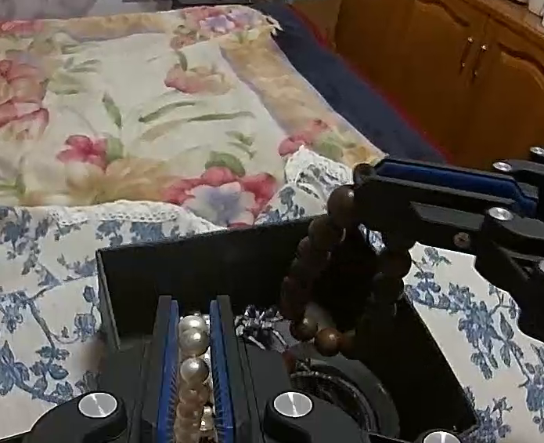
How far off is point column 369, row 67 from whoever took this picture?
1.76m
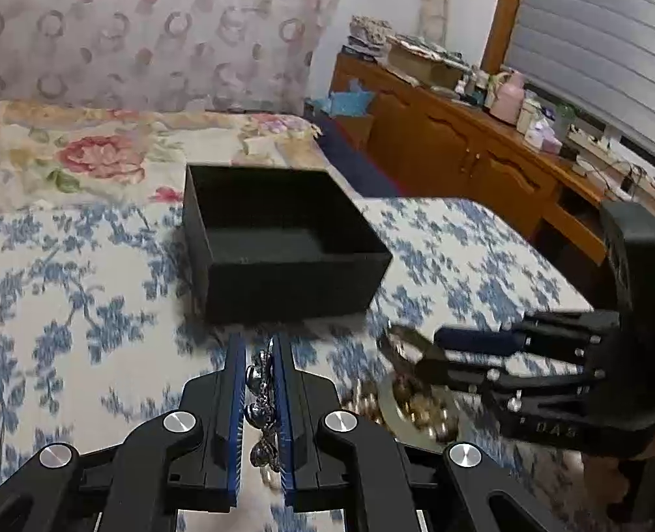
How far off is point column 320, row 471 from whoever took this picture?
0.07m
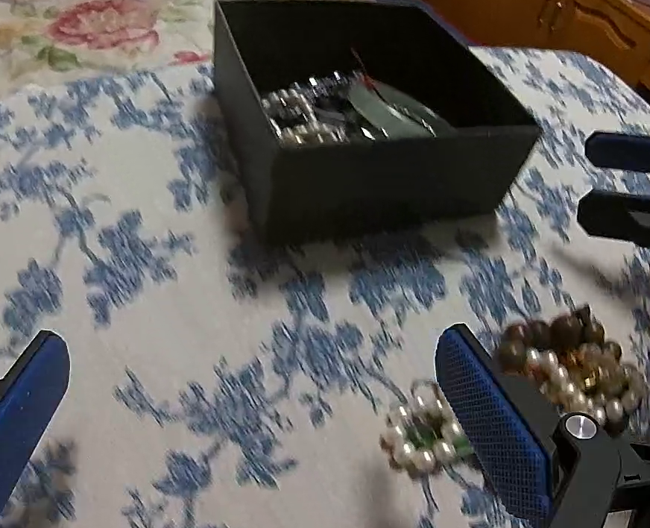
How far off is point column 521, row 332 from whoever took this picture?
0.17m
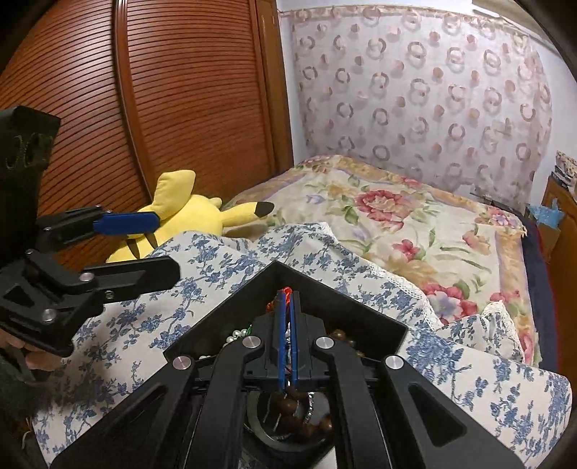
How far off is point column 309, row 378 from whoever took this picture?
0.07m
